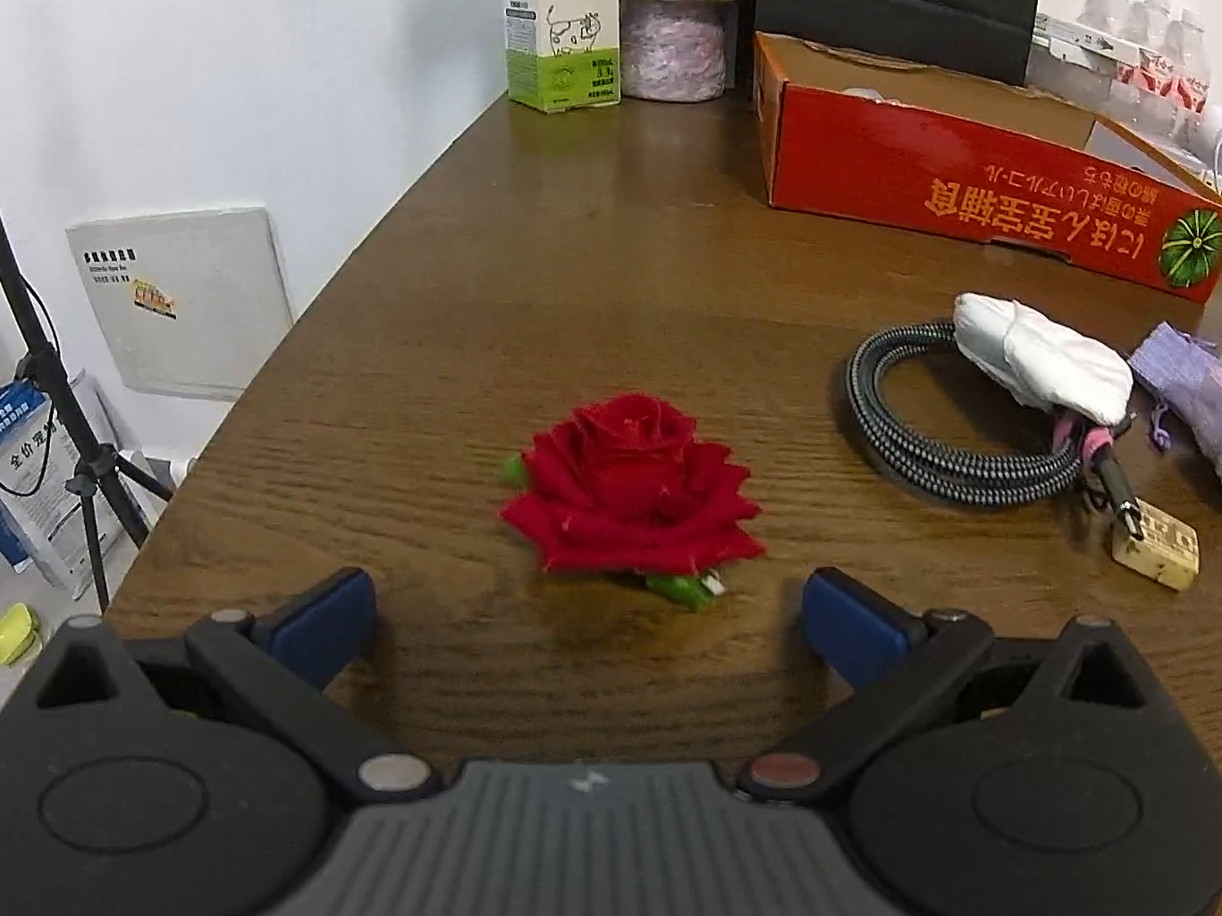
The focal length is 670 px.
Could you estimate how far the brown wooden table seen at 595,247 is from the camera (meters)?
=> about 0.307m
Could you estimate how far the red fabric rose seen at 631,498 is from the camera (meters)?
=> about 0.145m
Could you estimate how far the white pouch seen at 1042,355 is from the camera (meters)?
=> about 0.179m
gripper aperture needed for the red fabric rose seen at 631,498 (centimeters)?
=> about 5.8cm
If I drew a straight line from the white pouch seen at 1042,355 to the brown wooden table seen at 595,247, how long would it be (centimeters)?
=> about 20.1cm
